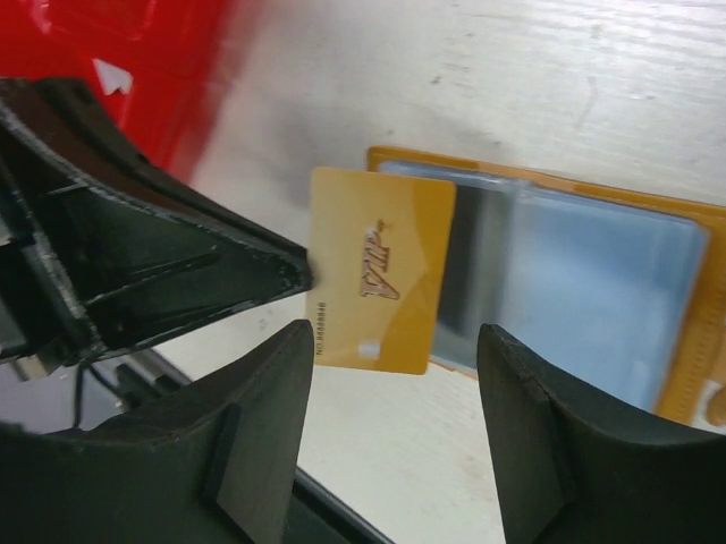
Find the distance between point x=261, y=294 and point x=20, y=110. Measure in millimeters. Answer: 97 mm
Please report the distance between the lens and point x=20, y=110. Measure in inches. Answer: 6.4 in
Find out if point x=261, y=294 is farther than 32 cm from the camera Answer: nope
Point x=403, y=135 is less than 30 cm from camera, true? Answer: yep
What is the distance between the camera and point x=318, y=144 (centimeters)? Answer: 26.4 cm
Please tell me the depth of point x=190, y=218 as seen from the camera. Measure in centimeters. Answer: 18.4 cm
